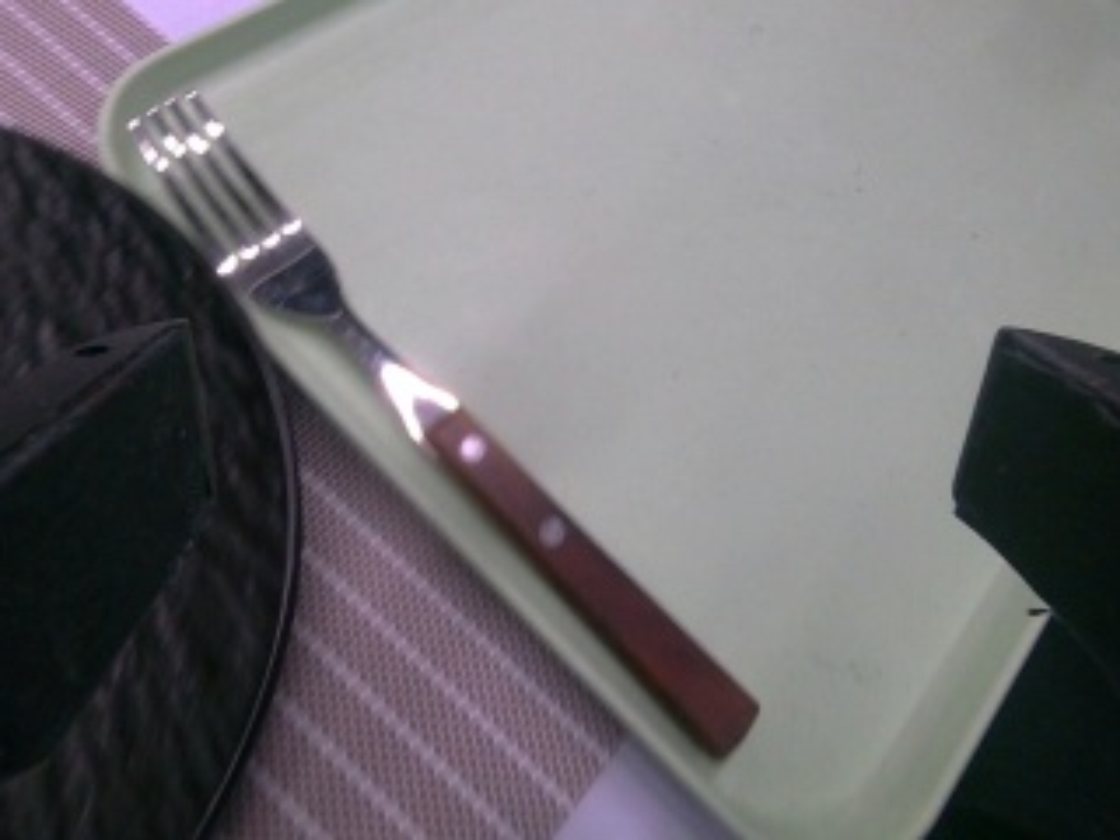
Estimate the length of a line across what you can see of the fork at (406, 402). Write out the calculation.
Real size ≈ 21.6 cm
Edges: (144, 117), (727, 752)
Apparent size = √((727 − 144)² + (752 − 117)²) = 862 px
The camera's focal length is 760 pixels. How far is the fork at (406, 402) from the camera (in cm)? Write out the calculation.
Depth = focal length × real size ÷ apparent size = 760 × 21.6 ÷ 862 = 19.0 cm
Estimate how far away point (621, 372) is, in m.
0.206
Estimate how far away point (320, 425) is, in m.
0.188
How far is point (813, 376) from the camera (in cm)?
21.8
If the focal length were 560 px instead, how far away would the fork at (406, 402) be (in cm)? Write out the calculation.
Depth = focal length × real size ÷ apparent size = 560 × 21.6 ÷ 862 = 14.0 cm
